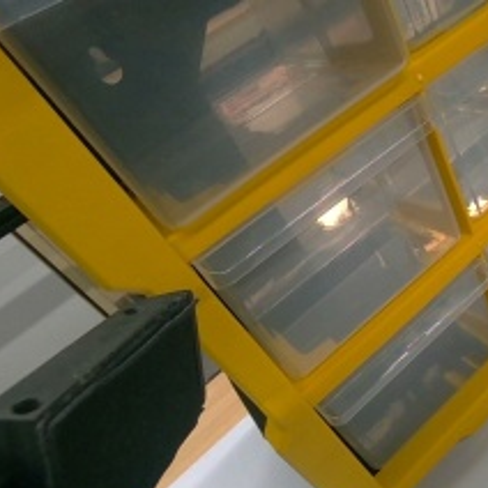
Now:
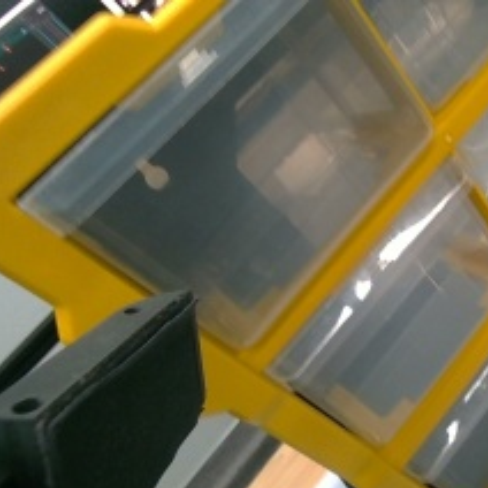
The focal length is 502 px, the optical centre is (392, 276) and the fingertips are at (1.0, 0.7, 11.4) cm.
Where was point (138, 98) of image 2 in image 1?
out of view
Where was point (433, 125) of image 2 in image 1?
[408, 58]
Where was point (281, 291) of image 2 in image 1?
[220, 188]
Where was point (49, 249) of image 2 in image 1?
out of view
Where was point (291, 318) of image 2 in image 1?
[226, 216]
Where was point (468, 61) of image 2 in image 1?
[451, 11]
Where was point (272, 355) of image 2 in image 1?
[202, 248]
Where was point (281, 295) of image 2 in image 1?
[220, 191]
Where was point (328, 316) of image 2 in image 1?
[262, 224]
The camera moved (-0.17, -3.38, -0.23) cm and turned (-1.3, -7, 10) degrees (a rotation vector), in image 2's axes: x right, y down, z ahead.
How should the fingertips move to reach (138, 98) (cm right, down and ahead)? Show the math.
In image 1: out of view, so can't triangulate
Depth by eye ~ 13.5 cm
Right of the camera = (x - centre x) * depth / focal length = (138 - 392) * 13.5 / 502 = -6.8 cm
Down from the camera = (y - centre y) * depth / focal length = (98 - 276) * 13.5 / 502 = -4.8 cm
From the fingertips = (right, down, depth) - fingertips = (-6.8, -4.8, 13.5) - (1.0, 0.7, 11.4) = (-7.8, -5.5, 2.1) cm
Would closing now pinch that exact spot? no
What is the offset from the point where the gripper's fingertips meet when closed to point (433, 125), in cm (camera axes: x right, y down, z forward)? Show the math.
In image 1: (408, 58)
Lens distortion: small
With the camera's turn undone = (408, 58) rotated by (1.3, 7, -10) degrees = (430, 38)
Shift in y = 38 - 125 = -87 px
Pixels from centre = 38 - 276 = -238 px
Depth = (focal length * move down - pixels from centre * move ahead) / shift = (502 * (-3.38) - (-238) * (-0.23)) / (-87) = (-1696.76 - 54.74) / (-87) = -1751.5 / (-87) = 20.1 cm
Right of the camera = (x - centre x) * depth / focal length = (433 - 392) * 20.1 / 502 = 1.6 cm
Down from the camera = (y - centre y) * depth / focal length = (125 - 276) * 20.1 / 502 = -6.0 cm
From the fingertips = (right, down, depth) - fingertips = (1.6, -6.0, 20.1) - (1.0, 0.7, 11.4) = (0.6, -6.7, 8.7) cm
Would closing now pinch that exact spot? no
